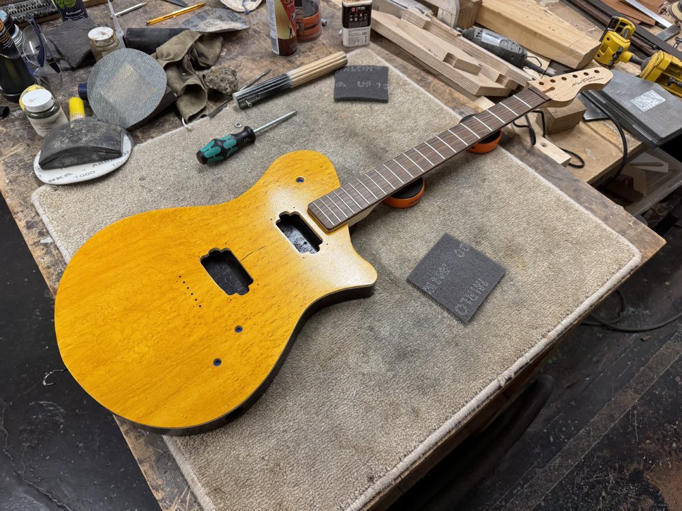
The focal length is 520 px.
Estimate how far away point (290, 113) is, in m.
0.985
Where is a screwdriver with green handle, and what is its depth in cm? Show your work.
Position in the image: (234, 142)
Opposite edges: (198, 159), (295, 112)
Apparent size = √((295 − 198)² + (159 − 112)²) = 108 px
Actual size ≈ 18.9 cm
Depth = focal length × actual size ÷ apparent size = 520 × 18.9 ÷ 108 = 91.0 cm
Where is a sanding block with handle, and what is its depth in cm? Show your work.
Position in the image: (81, 144)
Opposite edges: (40, 152), (125, 134)
Apparent size = √((125 − 40)² + (152 − 134)²) = 87 px
Actual size ≈ 14.7 cm
Depth = focal length × actual size ÷ apparent size = 520 × 14.7 ÷ 87 = 87.9 cm
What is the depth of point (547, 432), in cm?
113.0
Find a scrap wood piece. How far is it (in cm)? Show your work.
Position in the image: (434, 63)
Opposite edges: (372, 19), (505, 95)
Apparent size = √((505 − 372)² + (95 − 19)²) = 153 px
Actual size ≈ 31.4 cm
Depth = focal length × actual size ÷ apparent size = 520 × 31.4 ÷ 153 = 106.7 cm
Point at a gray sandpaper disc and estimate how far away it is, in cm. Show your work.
Position in the image: (125, 86)
Opposite edges: (94, 112), (157, 62)
Apparent size = √((157 − 94)² + (112 − 62)²) = 80 px
Actual size ≈ 14.7 cm
Depth = focal length × actual size ÷ apparent size = 520 × 14.7 ÷ 80 = 95.5 cm
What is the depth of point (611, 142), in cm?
99.5
